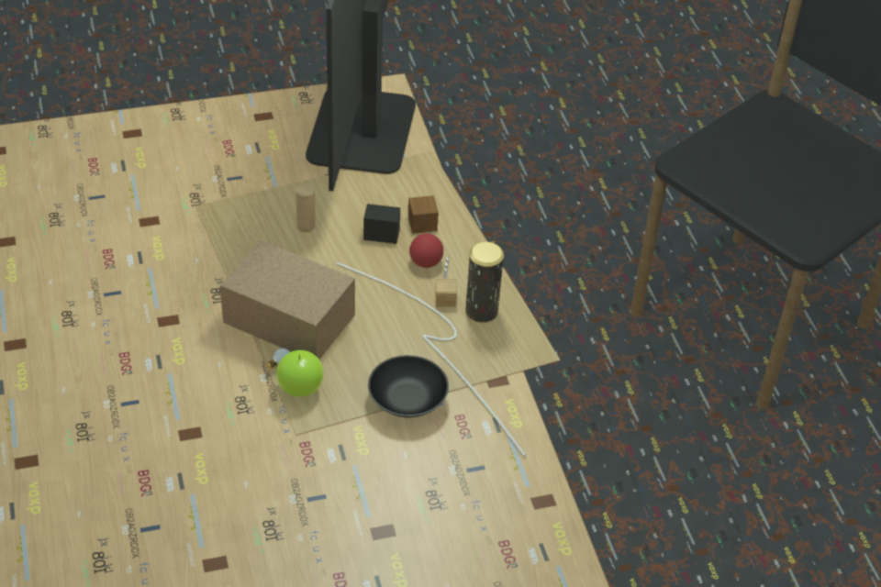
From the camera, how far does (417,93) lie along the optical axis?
4210 mm

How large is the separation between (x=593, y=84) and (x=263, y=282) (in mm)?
2080

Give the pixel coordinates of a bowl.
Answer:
[407, 385]

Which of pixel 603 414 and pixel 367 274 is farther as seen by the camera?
pixel 603 414

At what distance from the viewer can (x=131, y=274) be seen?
2510 millimetres

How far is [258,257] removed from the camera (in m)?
2.427

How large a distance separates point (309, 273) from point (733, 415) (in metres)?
1.378

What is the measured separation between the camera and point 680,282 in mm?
3733

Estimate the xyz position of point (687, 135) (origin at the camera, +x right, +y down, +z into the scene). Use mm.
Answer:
(659, -422, 4130)

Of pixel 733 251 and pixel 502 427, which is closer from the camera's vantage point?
pixel 502 427

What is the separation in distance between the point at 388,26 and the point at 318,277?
84.71 inches

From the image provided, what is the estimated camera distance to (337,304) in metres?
2.375

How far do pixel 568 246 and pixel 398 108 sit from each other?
42.67 inches

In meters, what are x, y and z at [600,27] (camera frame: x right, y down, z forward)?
(0.461, -0.764, 4.458)

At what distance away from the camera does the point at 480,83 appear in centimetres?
425.0

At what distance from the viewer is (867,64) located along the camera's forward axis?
328.0 cm

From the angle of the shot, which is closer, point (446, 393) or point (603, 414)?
point (446, 393)

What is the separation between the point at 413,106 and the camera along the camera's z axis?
2.826 m
